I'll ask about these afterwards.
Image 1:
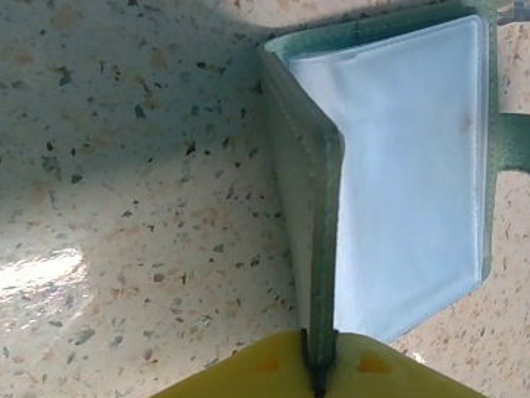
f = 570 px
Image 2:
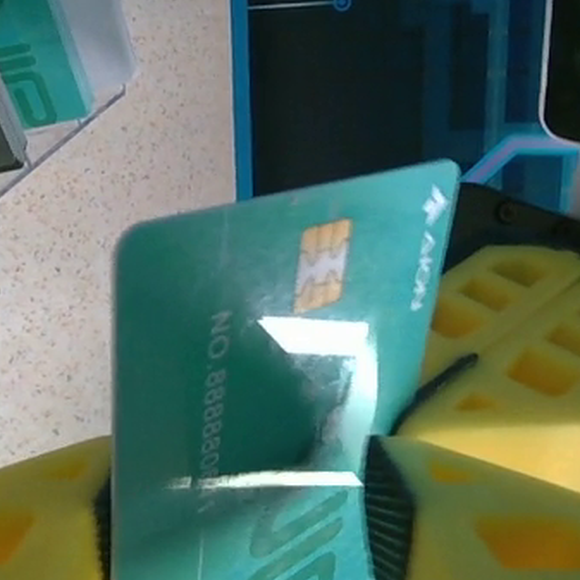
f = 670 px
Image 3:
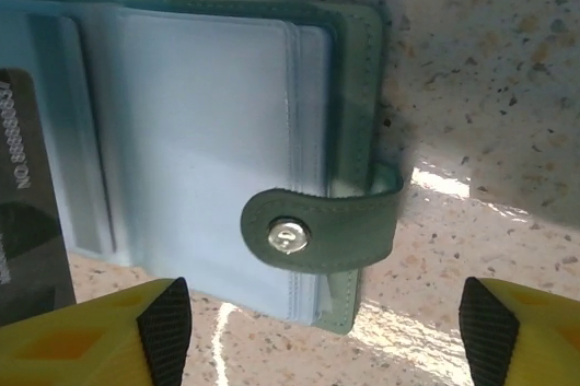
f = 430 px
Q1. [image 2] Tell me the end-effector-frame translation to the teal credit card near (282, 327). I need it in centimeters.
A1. Seen from the gripper's frame, the fingertips reach the teal credit card near (282, 327) by moving 0.3 cm to the right, 2.5 cm up and 0.2 cm back.

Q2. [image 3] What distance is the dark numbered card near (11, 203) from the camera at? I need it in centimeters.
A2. The dark numbered card near (11, 203) has a depth from the camera of 10.4 cm.

